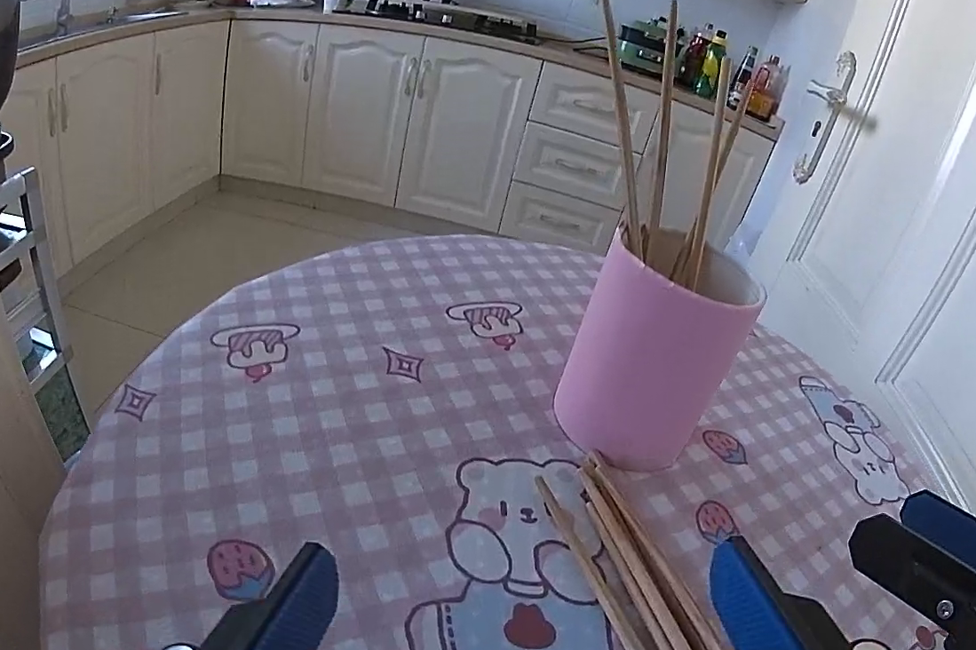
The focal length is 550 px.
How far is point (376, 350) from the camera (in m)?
0.312
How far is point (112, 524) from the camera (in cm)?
18.2
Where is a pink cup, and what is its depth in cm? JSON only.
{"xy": [655, 346], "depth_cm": 24.2}
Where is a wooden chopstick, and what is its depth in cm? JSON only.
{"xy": [631, 238], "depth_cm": 25.9}
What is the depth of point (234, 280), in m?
1.485
